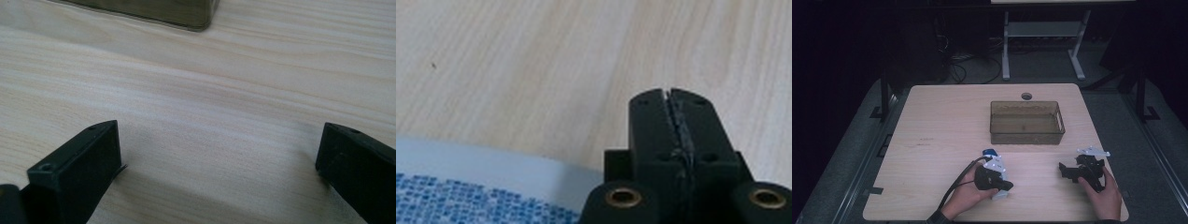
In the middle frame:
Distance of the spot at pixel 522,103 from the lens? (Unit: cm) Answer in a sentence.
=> The camera's distance to the spot at pixel 522,103 comes out to 14.1 cm.
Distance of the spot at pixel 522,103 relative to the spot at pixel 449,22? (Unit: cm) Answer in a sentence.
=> The 3D distance between the spot at pixel 449,22 and the spot at pixel 522,103 comes to 3.8 cm.
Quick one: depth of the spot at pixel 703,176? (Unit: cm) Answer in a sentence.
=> The z-distance from the camera to the spot at pixel 703,176 is 7.7 cm.
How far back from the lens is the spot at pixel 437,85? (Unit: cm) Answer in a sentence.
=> The range from the camera to the spot at pixel 437,85 is 13.9 cm.
